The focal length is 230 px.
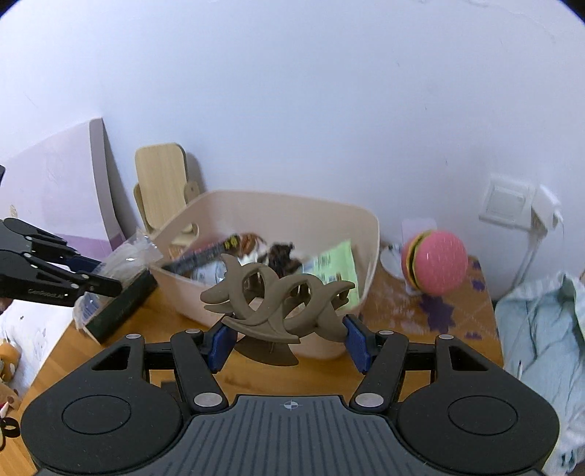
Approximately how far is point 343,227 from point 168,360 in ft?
0.998

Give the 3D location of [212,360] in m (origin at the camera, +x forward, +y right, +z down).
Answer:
(0.081, -0.033, 0.048)

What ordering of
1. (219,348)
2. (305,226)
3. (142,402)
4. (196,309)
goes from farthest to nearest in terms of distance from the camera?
(305,226) > (196,309) > (219,348) > (142,402)

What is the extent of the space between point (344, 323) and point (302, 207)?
0.254 meters

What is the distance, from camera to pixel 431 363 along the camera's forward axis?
71 mm

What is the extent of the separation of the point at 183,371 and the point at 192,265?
11.03 inches

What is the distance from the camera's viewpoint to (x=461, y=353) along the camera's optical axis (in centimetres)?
6.5

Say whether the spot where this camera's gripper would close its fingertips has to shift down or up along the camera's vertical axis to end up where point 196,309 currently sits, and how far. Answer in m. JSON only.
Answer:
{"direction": "down", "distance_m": 0.045}

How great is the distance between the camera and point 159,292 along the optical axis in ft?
1.087

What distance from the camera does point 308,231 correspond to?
364mm

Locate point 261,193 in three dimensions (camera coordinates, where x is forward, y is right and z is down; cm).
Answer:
(35.3, -4.8, -8.4)

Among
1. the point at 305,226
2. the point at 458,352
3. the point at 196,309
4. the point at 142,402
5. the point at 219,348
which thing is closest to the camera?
the point at 142,402

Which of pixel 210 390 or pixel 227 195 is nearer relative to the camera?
pixel 210 390

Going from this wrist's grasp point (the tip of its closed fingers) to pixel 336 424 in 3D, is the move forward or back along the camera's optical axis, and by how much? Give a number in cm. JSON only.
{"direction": "back", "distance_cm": 8.5}

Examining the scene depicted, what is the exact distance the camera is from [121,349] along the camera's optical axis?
65mm

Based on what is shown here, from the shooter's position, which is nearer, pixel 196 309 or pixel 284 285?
pixel 284 285

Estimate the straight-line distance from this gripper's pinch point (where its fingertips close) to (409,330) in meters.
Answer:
0.235

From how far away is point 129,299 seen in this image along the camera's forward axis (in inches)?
11.08

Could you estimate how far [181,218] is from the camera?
324 mm

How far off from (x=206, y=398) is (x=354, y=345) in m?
0.073

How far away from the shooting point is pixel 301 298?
0.404 ft

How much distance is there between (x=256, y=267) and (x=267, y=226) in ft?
0.825

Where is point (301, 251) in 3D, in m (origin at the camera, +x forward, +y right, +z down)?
(0.381, 0.017, 0.011)

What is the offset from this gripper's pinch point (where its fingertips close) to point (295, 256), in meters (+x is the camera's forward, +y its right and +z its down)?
(0.252, 0.007, -0.017)

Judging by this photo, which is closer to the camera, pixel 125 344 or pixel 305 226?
pixel 125 344

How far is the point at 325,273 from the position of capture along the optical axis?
1.000ft

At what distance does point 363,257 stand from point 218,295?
0.830ft
